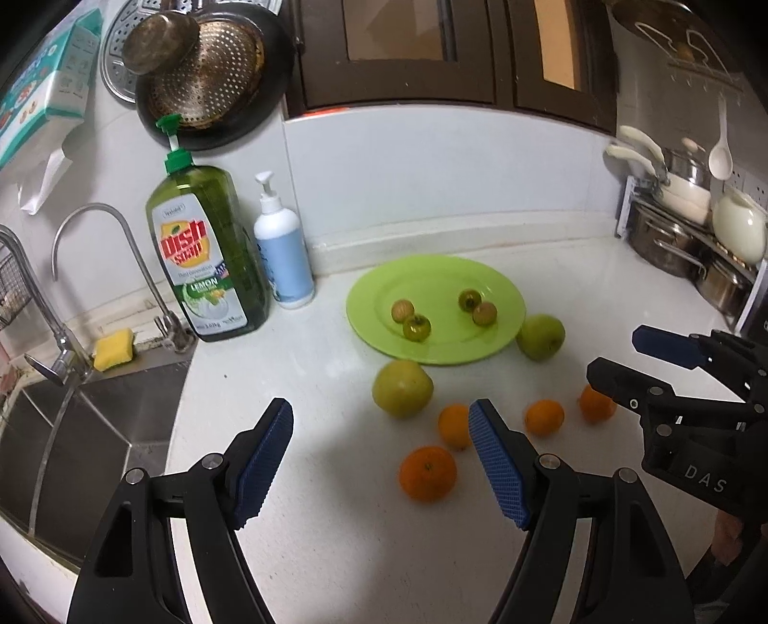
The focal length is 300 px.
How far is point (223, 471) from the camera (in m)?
0.069
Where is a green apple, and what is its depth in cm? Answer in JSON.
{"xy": [542, 334], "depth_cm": 26.3}
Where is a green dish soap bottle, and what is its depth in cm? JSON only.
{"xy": [204, 247], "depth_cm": 27.4}
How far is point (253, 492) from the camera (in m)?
0.070
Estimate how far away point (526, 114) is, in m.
0.370
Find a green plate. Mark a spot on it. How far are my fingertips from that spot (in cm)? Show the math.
Where the fingertips would meet: at (379, 402), depth ≈ 13.1 cm
Green plate: at (430, 282), depth ≈ 40.6 cm
Forward = object depth − fingertip depth = 40.6 − 13.1 = 27.5 cm
Right of the fingertips ≈ 7.1 cm
Down from the fingertips ≈ -9.5 cm
Distance = √(forward² + right² + down²) = √(27.5² + 7.1² + (-9.5)²) = 29.9 cm
